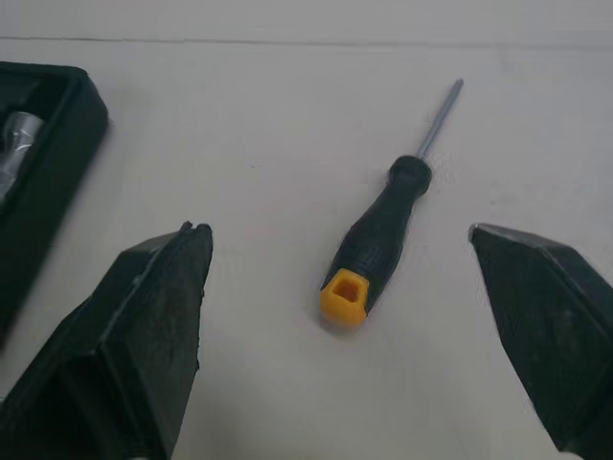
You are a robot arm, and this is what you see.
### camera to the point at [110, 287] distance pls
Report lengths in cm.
About 6.1 centimeters

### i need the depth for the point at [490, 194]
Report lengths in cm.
About 18.6 centimeters

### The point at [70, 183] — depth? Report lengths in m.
About 0.197 meters

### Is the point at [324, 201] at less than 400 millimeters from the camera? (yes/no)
Yes

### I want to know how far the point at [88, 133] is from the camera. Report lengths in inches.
About 8.2 inches

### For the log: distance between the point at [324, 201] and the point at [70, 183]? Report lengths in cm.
About 13.4 centimeters

